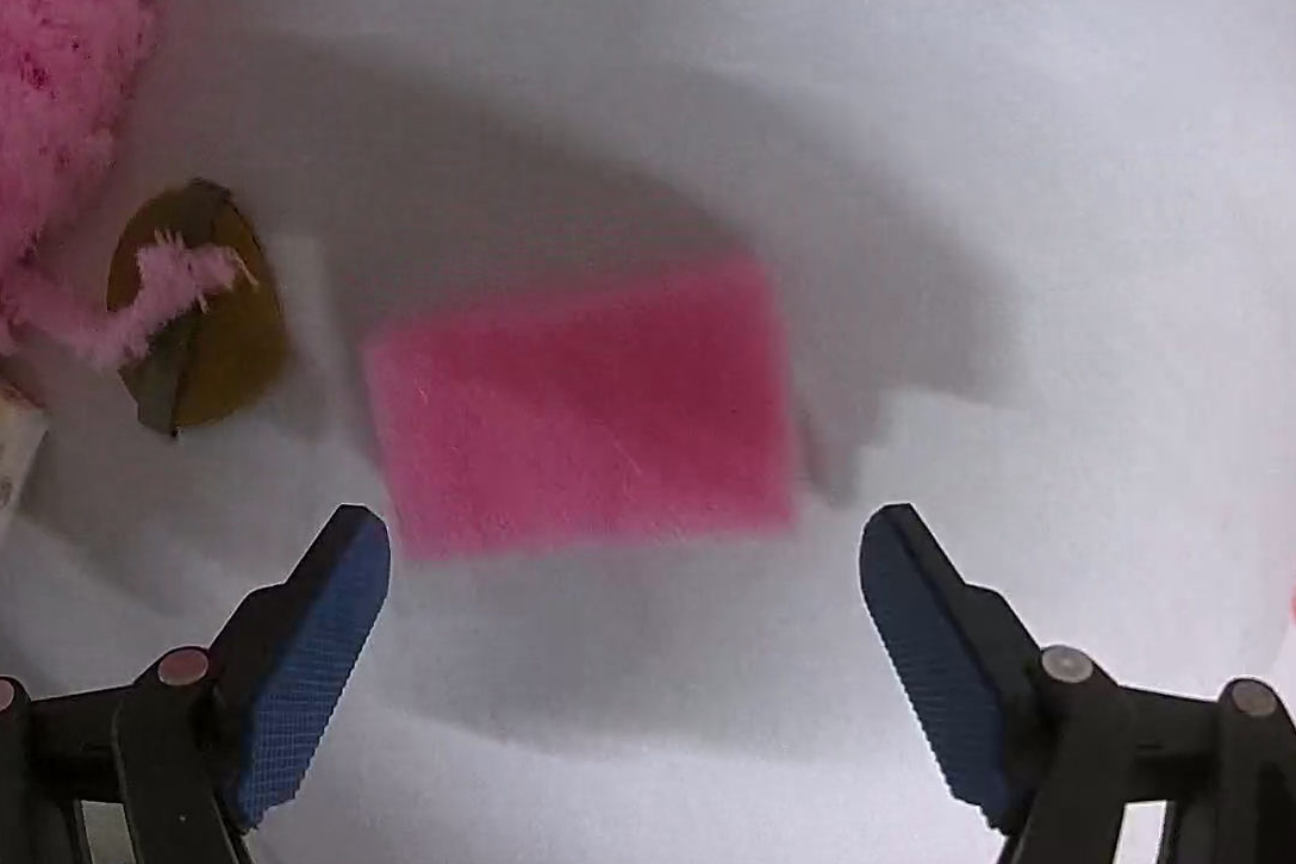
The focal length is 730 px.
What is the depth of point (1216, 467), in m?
0.104
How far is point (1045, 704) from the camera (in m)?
0.062
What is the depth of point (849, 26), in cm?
10.5
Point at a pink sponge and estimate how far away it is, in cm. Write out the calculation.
Position in the image: (630, 412)
Edge pixels: (382, 461), (788, 388)
Apparent span = √((788 - 382)² + (461 - 388)²) = 413 px
Real span ≈ 6.8 cm
Depth = focal length · real span / apparent span = 730 · 6.8 / 413 = 12.0 cm
